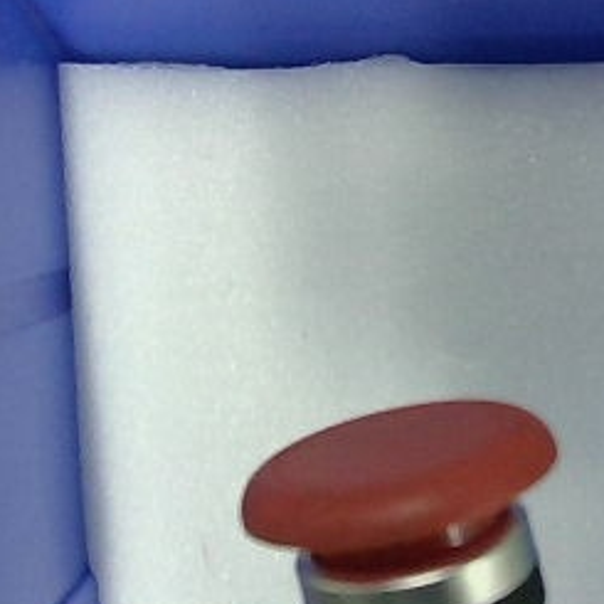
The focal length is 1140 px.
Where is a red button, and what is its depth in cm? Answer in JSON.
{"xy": [408, 486], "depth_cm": 13.2}
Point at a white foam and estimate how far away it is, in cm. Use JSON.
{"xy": [321, 245], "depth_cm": 29.5}
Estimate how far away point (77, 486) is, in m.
0.302
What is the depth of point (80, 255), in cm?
29.5
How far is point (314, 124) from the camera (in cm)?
29.1
